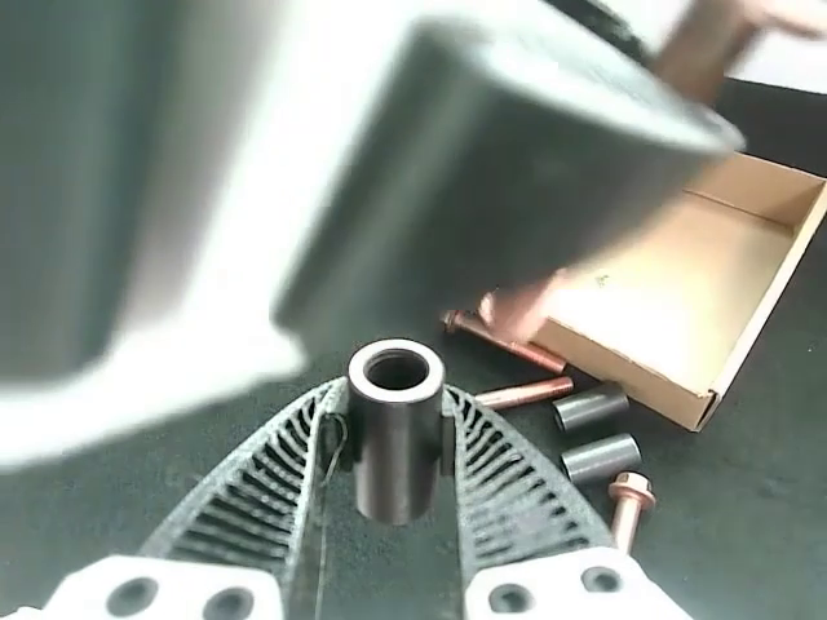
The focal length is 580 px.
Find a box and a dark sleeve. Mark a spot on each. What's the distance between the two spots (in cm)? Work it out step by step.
Box: at (699, 311), depth ≈ 33.9 cm
Dark sleeve: at (394, 432), depth ≈ 11.9 cm
Gap in the image plane ≈ 17.2 cm
Depth gap = 33.9 - 11.9 = 22.0 cm
Straight-line distance = √(gap in the image plane² + depth gap²) = √(17.2² + 22.0²) = 27.9 cm
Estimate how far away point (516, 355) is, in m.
0.351
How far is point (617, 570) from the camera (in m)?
0.077
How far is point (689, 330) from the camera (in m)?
0.333
